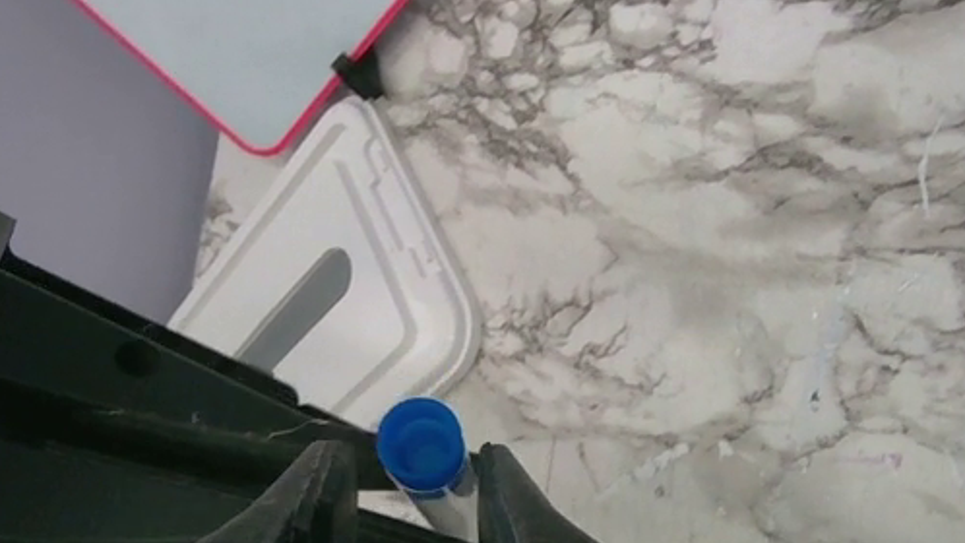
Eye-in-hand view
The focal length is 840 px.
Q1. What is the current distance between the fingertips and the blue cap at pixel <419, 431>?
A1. roughly 2.5 centimeters

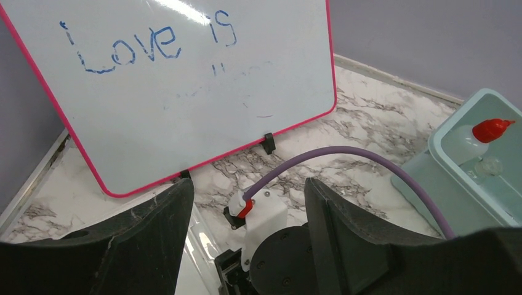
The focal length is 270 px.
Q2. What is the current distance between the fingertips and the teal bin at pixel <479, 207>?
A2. roughly 38.0 centimeters

